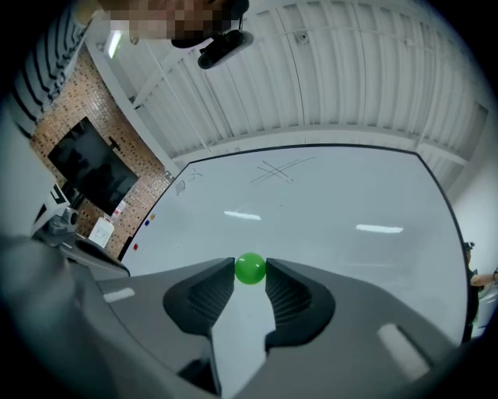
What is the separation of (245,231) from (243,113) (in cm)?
188.6

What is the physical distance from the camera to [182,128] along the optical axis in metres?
1.871

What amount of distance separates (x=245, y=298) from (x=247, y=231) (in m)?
0.138

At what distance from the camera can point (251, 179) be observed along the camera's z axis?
15.50 inches

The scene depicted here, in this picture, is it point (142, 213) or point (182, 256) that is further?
point (142, 213)

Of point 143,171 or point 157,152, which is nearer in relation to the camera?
point 143,171

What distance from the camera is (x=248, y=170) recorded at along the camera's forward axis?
1.428 ft

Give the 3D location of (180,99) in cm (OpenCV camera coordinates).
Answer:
(-120.9, -170.7, 150.6)

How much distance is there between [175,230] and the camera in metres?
0.355

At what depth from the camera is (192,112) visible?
1669 mm

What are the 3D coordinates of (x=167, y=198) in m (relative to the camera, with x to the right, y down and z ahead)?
(-0.430, -0.001, 0.537)

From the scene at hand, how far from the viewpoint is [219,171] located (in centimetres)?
50.7

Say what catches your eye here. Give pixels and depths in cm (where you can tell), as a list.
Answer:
- brick wall [112,119]
- round green magnet [250,269]: 10.0 cm
- whiteboard [335,209]: 22.6 cm

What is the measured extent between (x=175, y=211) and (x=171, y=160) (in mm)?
2684

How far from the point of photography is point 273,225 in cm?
25.7

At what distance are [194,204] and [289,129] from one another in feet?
5.606

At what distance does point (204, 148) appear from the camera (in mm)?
2038

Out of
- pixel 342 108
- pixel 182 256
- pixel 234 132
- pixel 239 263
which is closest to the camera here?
pixel 239 263
